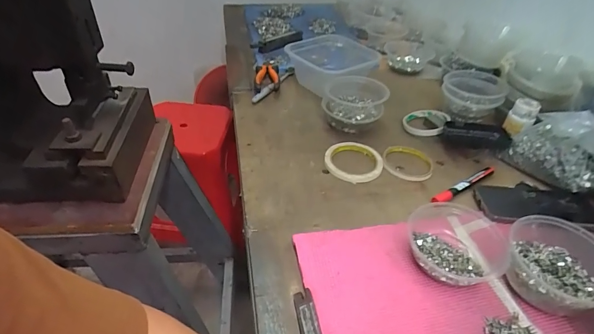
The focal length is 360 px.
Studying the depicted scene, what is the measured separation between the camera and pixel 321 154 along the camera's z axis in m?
0.613

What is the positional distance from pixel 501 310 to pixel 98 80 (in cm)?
61.2

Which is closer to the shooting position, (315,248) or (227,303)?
(315,248)

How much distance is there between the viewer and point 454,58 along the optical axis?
796mm

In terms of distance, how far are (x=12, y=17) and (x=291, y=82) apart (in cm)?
50.1

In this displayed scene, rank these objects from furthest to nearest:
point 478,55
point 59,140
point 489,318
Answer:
1. point 478,55
2. point 59,140
3. point 489,318

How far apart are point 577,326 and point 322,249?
0.943 feet

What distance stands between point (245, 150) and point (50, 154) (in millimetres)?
288

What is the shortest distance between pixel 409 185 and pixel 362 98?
20.2 cm

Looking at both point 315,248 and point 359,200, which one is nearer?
point 315,248

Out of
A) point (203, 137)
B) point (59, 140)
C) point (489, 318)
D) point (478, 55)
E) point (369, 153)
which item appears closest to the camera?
point (489, 318)

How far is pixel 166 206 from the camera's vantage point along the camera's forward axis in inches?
36.19

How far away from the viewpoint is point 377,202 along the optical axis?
1.744ft

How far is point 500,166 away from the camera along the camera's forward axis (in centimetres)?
60.8

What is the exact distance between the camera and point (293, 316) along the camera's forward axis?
0.398m

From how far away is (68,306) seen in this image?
0.796 feet

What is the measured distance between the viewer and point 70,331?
236mm

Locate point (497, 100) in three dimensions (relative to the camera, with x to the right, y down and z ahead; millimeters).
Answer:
(375, -124, 666)

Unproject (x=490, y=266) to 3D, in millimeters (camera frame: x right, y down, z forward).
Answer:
(230, 118, 422)

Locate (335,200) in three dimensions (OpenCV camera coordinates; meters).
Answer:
(0.058, 0.051, 0.536)

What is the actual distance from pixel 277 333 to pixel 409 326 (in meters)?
0.141

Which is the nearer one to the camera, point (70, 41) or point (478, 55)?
point (70, 41)

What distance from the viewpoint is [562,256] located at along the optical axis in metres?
0.432
